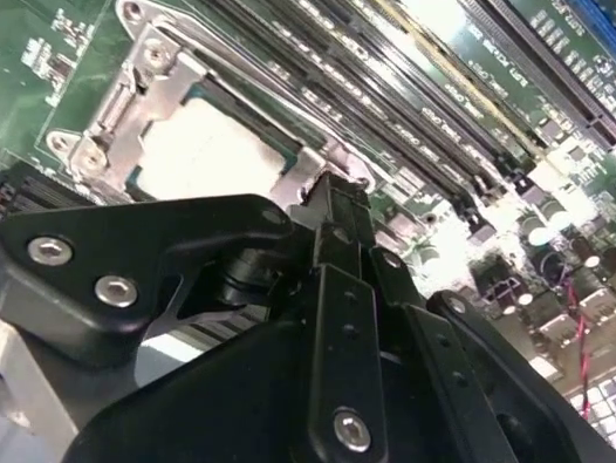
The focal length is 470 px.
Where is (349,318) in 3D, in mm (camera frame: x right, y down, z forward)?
(8, 17, 89)

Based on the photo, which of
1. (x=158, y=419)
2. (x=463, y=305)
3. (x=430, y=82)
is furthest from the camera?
(x=430, y=82)

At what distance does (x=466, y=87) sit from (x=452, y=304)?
0.244 feet

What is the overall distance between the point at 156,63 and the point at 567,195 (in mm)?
155

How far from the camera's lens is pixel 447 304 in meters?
0.120

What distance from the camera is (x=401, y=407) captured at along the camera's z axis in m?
0.083

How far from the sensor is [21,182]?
0.552ft

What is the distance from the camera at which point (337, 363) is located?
2.99 inches

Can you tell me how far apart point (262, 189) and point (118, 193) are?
5.5 centimetres

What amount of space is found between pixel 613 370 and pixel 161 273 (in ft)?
0.596

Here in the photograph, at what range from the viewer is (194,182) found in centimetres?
16.6

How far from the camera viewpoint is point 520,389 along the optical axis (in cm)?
10.0

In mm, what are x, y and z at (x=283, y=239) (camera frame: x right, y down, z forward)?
(-6, 2, 112)

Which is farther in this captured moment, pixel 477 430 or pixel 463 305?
pixel 463 305

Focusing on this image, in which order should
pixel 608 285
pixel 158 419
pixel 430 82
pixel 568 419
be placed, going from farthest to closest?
pixel 608 285, pixel 430 82, pixel 568 419, pixel 158 419

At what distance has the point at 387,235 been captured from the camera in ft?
0.597

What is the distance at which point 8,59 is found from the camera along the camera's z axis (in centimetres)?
14.9

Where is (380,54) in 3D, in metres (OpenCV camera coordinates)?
(0.023, -0.056, 0.145)

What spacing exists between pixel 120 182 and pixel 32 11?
0.060 meters

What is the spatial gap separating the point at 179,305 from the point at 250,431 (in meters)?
0.043

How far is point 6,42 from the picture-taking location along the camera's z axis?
0.146 metres

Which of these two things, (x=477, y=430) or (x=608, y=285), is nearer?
(x=477, y=430)

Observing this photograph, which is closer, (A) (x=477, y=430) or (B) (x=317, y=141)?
(A) (x=477, y=430)
